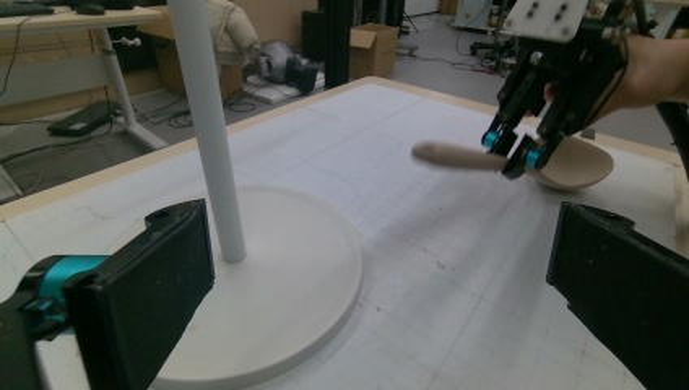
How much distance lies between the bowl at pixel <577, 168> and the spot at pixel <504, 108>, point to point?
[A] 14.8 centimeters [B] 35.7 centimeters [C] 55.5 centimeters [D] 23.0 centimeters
A
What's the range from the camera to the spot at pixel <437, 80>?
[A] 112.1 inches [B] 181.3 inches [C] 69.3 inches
A
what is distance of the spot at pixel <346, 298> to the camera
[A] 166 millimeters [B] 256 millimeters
B
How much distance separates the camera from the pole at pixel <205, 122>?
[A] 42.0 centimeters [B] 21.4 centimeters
B
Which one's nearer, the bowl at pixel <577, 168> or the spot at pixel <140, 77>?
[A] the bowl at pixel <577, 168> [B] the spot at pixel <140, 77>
A
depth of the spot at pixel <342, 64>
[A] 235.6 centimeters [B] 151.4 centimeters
B
